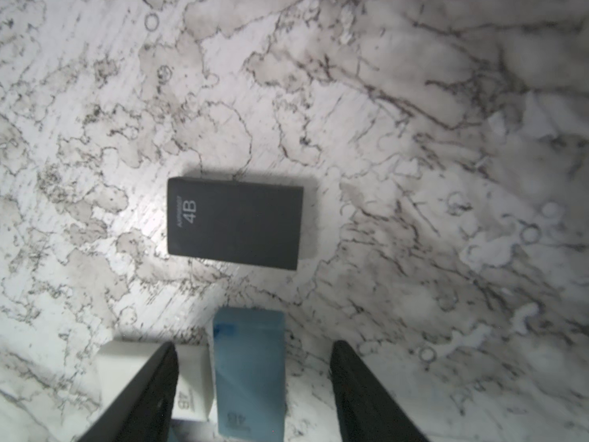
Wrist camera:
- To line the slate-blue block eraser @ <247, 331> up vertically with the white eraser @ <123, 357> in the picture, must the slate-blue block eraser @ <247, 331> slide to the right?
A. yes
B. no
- B. no
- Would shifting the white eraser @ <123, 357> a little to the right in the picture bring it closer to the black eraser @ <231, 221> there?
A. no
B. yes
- B. yes
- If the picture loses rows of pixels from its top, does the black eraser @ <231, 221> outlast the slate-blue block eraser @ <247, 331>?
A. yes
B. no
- B. no
